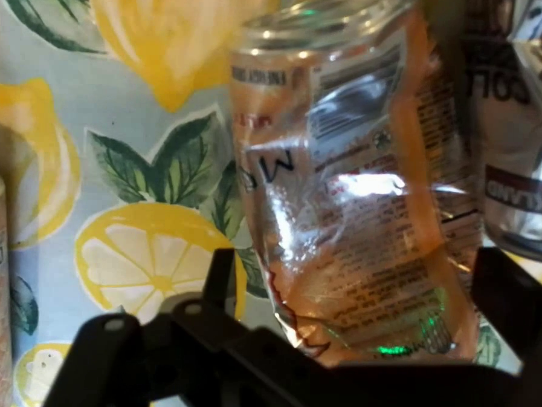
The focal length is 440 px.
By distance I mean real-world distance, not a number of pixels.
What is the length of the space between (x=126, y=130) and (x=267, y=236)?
0.243ft

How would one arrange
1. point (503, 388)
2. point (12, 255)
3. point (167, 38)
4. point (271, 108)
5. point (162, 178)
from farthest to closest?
1. point (12, 255)
2. point (162, 178)
3. point (167, 38)
4. point (271, 108)
5. point (503, 388)

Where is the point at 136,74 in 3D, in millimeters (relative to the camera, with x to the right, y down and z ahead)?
(-51, -49, 171)

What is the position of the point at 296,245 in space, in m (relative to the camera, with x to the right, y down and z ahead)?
(0.009, 0.015, 0.156)

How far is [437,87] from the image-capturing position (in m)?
0.144

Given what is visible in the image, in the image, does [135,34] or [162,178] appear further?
[162,178]

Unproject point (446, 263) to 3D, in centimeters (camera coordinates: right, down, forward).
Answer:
(6.2, 2.1, 15.6)

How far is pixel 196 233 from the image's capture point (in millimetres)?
198

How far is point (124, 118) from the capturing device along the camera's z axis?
0.179 meters

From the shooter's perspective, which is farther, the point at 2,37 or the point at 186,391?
the point at 2,37

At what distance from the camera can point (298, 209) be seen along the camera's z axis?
0.493ft

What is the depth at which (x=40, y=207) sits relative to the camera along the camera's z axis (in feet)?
0.650

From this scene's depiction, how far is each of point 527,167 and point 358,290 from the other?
0.067 metres

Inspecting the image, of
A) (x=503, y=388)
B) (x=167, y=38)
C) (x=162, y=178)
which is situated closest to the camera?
(x=503, y=388)

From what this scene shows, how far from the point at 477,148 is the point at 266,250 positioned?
0.259ft

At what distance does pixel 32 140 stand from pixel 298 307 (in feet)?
0.423

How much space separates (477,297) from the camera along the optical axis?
0.156 m

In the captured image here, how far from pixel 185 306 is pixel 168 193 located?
0.085 meters

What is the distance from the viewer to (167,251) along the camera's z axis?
0.203 meters

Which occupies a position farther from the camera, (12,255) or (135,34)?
(12,255)

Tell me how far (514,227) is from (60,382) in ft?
0.433

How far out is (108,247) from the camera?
20.4 cm

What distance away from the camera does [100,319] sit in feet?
0.350
